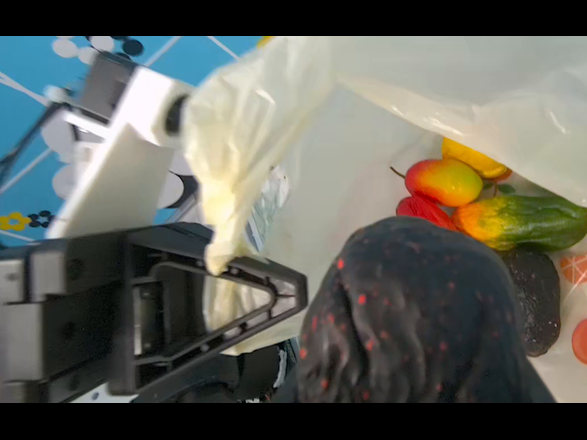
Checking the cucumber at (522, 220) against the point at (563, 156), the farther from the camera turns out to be the cucumber at (522, 220).
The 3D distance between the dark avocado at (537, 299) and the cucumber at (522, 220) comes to 63 millimetres.
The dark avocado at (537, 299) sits 267 millimetres from the camera.
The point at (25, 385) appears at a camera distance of 180 millimetres.
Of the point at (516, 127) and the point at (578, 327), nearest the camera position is the point at (516, 127).
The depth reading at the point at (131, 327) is 194 millimetres.
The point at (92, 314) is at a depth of 191 millimetres.
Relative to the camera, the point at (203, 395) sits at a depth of 377 millimetres.
